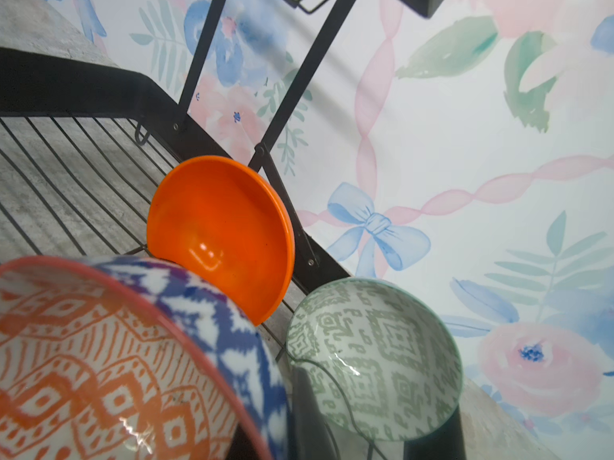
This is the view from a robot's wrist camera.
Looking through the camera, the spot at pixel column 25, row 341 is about 8.7 centimeters away.
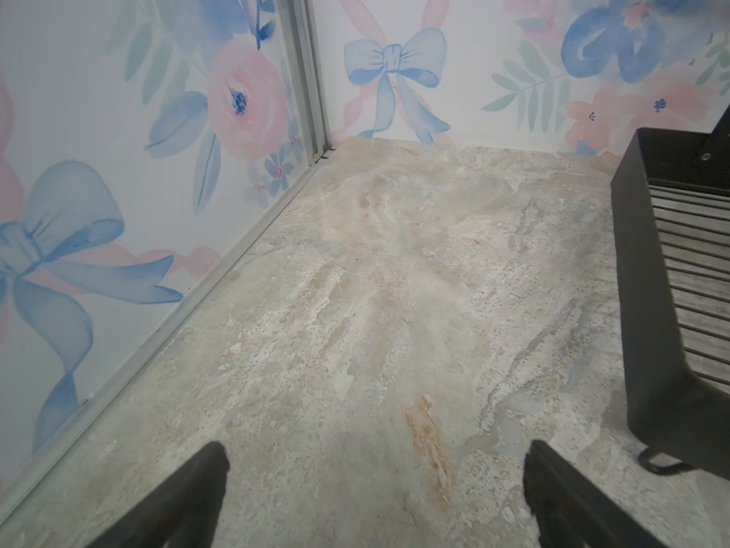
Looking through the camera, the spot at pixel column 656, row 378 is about 13.8 centimeters away.
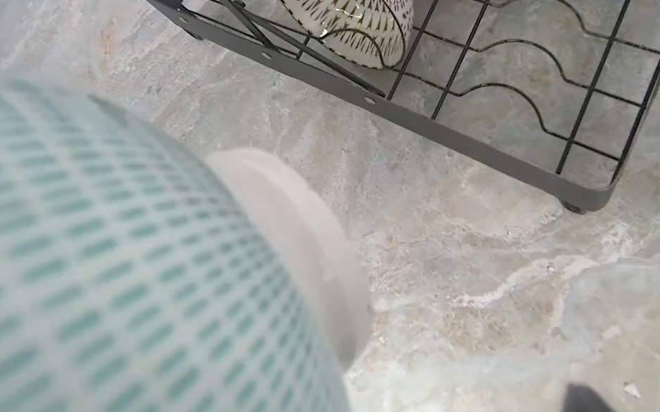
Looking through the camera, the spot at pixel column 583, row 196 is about 26.8 centimeters away.
